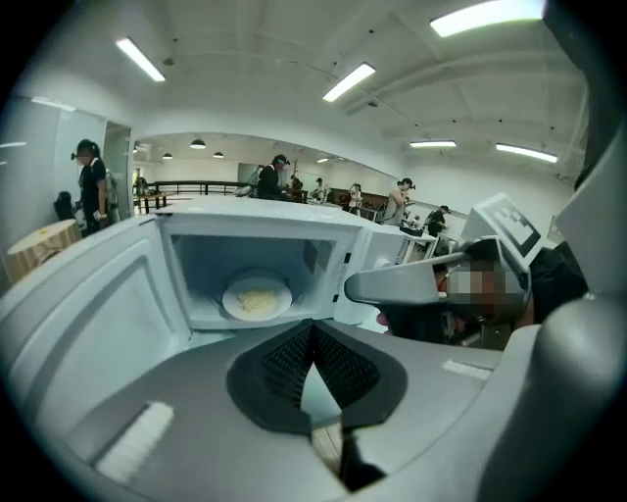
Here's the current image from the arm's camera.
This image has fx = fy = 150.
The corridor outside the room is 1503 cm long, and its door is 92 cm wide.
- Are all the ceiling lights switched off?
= No, the ceiling lights are on.
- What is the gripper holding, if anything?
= Nothing.
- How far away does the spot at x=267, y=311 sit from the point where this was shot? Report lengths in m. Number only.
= 0.28
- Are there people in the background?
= Yes, several people are in the background.
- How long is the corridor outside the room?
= The corridor outside the room is 1503 cm long.
